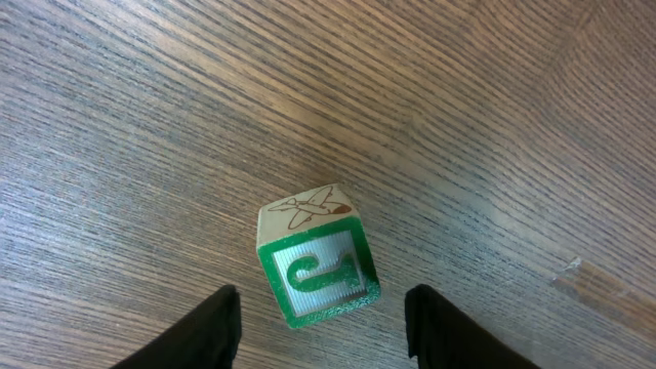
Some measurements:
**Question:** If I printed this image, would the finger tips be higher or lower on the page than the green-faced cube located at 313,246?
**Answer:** lower

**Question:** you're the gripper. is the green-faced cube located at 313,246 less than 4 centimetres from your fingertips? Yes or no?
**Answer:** yes

